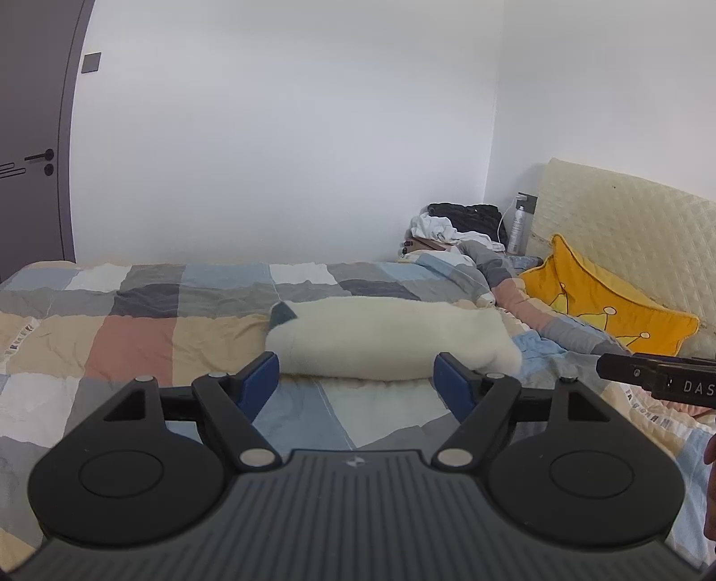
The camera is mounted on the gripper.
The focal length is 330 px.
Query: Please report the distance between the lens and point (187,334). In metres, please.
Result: 0.560 metres
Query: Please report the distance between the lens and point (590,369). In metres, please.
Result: 0.581 metres
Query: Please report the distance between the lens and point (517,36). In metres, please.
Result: 1.210 metres
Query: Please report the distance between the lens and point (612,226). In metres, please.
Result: 0.955 metres
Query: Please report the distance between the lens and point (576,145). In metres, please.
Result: 1.088 metres
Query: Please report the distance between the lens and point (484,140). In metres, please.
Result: 1.506 metres
